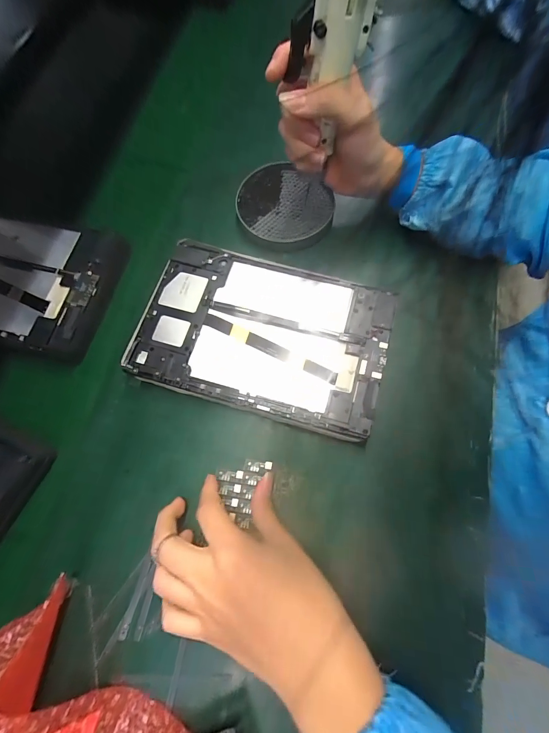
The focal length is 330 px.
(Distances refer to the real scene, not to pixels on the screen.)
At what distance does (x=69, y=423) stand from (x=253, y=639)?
252 mm

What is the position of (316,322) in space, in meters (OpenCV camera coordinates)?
(0.042, -0.045, 0.321)

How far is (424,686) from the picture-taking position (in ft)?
0.86

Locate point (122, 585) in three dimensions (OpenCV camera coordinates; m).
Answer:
(-0.129, 0.186, 0.297)

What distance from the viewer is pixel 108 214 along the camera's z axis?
1.580 feet

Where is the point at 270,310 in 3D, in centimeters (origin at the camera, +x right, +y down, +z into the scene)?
(-0.3, -5.7, 32.7)

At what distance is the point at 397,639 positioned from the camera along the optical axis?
0.28 m

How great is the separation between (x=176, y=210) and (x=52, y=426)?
297 mm

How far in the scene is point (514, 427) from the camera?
0.32m

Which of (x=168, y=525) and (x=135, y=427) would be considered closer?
(x=168, y=525)

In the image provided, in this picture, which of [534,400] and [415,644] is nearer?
[415,644]

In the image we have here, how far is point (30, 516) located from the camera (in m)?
0.32

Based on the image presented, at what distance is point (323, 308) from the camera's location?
33.1 cm

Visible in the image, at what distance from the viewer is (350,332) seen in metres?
0.32

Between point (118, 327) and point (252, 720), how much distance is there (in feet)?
1.19

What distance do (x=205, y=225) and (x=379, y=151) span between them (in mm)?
244

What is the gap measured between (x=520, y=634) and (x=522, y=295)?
0.43 m

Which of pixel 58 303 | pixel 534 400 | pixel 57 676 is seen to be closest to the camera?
pixel 57 676

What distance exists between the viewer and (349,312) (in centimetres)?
32.3

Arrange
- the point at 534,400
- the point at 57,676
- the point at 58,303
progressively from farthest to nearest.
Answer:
1. the point at 58,303
2. the point at 534,400
3. the point at 57,676

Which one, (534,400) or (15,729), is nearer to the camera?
(15,729)

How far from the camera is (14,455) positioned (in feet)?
1.05

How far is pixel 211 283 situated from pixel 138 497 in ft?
0.72
